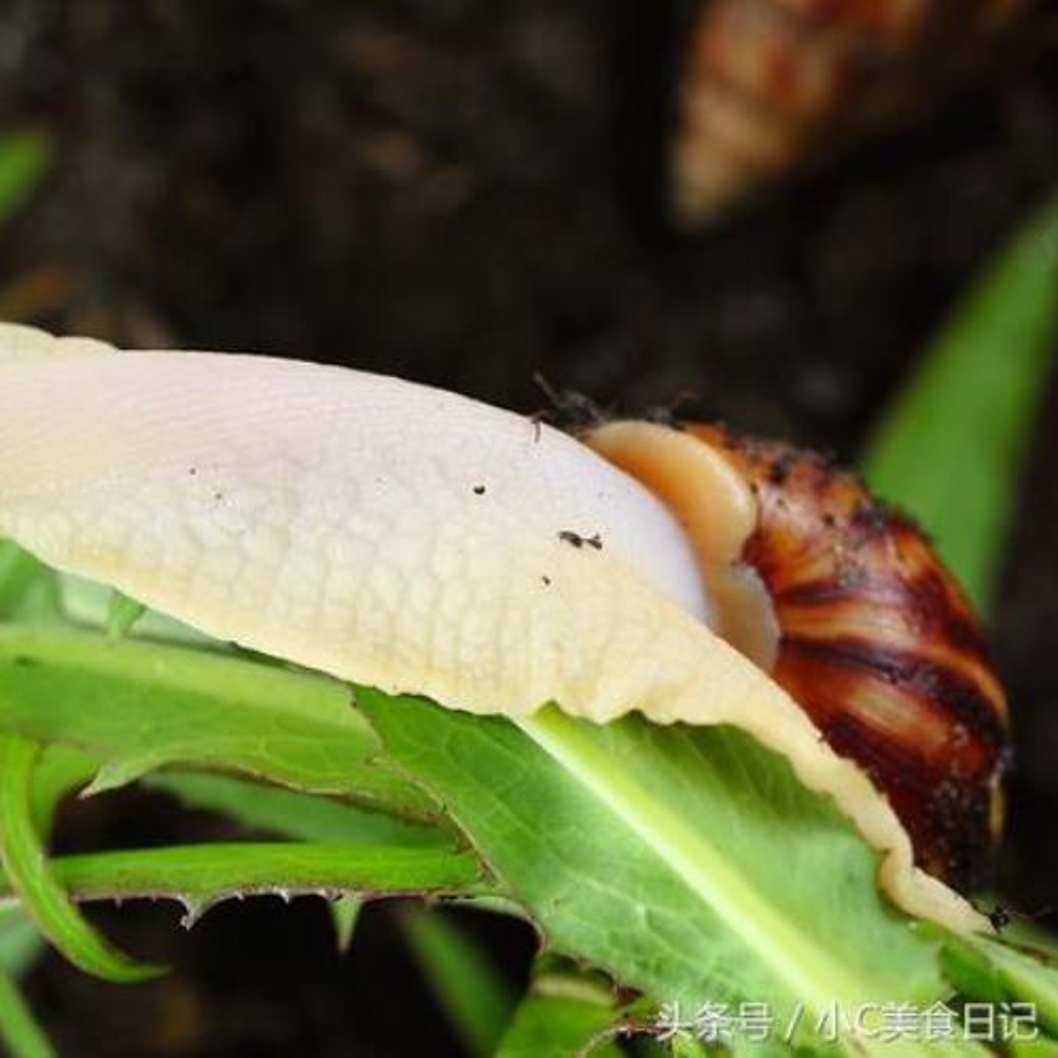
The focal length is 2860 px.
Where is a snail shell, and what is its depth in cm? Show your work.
Location: (844, 622)
Edges: (688, 427), (997, 830)
Span in pixels = sqrt((997 - 688)**2 + (830 - 427)**2) = 508 px
Physical span ~ 3.8 cm
Distance = focal length * physical span / span in pixels = 2860 * 3.8 / 508 = 21.4 cm
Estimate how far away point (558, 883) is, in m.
0.20
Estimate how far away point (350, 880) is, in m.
0.20
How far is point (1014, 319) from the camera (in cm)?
28.6
